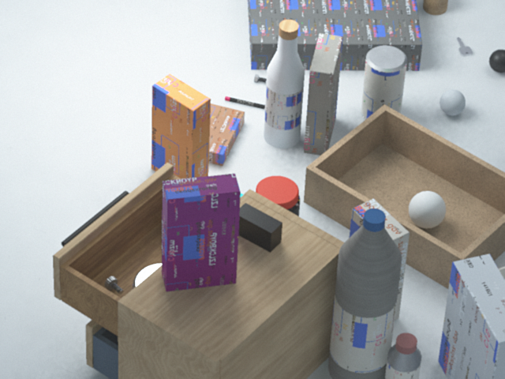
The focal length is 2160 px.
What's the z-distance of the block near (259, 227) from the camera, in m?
2.99 metres.
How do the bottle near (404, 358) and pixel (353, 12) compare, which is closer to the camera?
The bottle near (404, 358).
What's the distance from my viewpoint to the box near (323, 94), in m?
3.39 metres.
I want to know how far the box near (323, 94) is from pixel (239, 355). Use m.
0.63 metres.
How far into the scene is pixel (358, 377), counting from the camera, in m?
3.10 metres.
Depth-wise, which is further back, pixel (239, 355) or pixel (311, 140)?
Pixel (311, 140).
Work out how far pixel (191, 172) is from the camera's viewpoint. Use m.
3.37 metres.
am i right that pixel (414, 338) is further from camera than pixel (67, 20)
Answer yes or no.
No.
